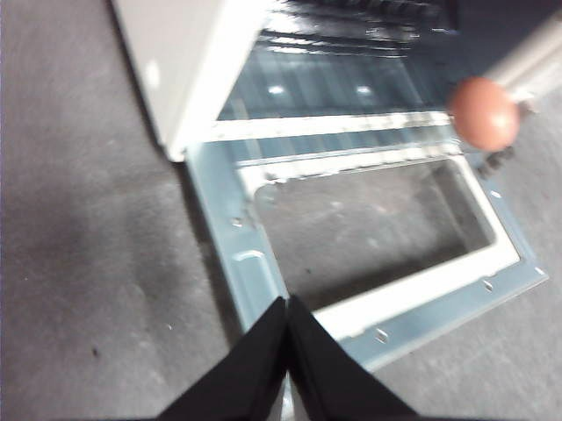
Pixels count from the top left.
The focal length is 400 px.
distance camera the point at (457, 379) 32.1 cm
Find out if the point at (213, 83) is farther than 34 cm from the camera no
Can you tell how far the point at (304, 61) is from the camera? 37.3 cm
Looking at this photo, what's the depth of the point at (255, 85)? 33.6 cm
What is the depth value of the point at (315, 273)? 30.3 cm
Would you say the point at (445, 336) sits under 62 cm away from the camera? yes
